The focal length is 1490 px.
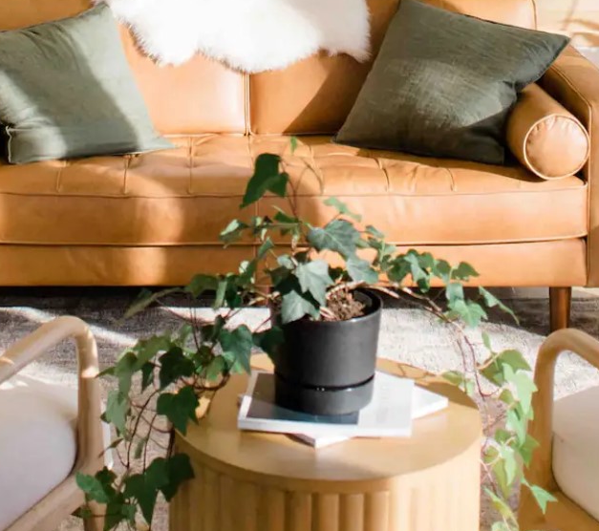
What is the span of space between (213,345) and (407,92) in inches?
86.2

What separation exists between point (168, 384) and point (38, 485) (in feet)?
2.05

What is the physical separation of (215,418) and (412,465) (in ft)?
0.98

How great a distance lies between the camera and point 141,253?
3879 mm

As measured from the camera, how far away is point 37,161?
12.9 feet

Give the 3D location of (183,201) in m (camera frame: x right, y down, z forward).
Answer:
(-0.30, -0.17, 3.85)

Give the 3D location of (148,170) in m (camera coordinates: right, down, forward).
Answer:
(-0.40, -0.25, 3.91)

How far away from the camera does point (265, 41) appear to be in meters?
4.33

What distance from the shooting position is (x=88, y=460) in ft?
8.72

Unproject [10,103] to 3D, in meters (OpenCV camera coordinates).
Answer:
(-0.77, -0.43, 3.93)

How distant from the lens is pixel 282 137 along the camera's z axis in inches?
172

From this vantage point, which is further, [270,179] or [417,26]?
[417,26]

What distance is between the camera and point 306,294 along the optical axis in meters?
1.95

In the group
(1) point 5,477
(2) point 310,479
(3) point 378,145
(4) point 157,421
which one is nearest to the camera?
(2) point 310,479

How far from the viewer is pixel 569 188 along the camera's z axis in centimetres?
393

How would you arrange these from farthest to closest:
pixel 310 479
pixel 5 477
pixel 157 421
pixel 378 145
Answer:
1. pixel 378 145
2. pixel 157 421
3. pixel 5 477
4. pixel 310 479

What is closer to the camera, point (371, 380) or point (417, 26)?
point (371, 380)

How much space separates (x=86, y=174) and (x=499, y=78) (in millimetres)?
1138

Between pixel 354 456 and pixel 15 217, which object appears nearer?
pixel 354 456

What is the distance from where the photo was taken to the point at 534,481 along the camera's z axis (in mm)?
2624

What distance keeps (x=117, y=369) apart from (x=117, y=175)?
1.90m

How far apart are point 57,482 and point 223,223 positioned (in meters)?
1.40

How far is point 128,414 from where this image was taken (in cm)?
206
